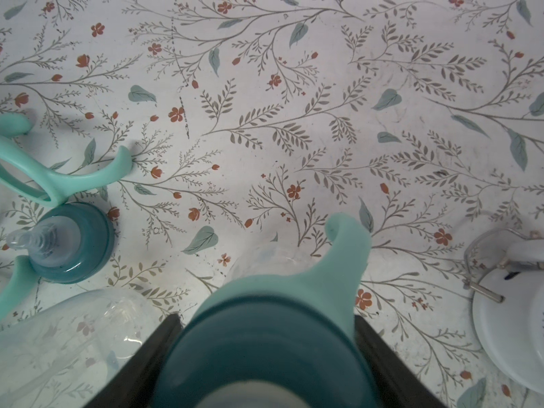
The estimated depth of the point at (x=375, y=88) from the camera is 9.4 in.
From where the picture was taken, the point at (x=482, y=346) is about 7.5 in away.
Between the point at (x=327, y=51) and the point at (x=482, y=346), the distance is 11.4 in.
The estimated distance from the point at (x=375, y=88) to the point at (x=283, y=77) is 3.8 in.
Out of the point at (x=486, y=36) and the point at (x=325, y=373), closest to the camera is the point at (x=325, y=373).
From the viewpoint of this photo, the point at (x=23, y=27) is 10.0 in away.
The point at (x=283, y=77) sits 9.5 in from the camera.
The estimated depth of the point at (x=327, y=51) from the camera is 9.7 in.
